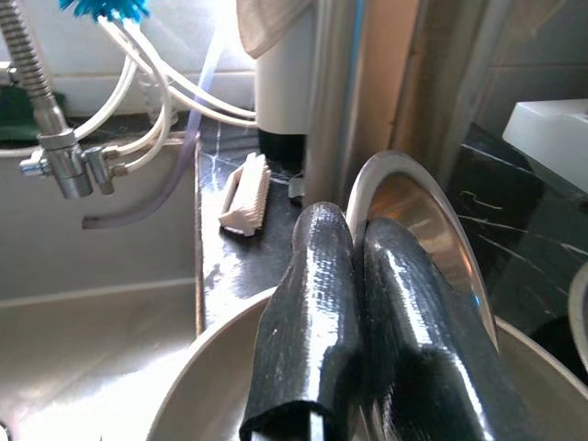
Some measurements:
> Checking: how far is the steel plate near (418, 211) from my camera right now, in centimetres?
Estimated at 15.1 centimetres.
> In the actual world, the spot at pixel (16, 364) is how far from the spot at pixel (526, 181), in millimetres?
Close to 609 millimetres.
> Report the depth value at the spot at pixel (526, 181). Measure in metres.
Roughly 0.369 metres from the viewpoint.
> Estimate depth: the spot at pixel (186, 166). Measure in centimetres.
Close to 41.4 centimetres.
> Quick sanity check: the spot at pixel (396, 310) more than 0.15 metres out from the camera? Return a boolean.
false
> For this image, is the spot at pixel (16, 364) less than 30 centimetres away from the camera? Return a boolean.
false
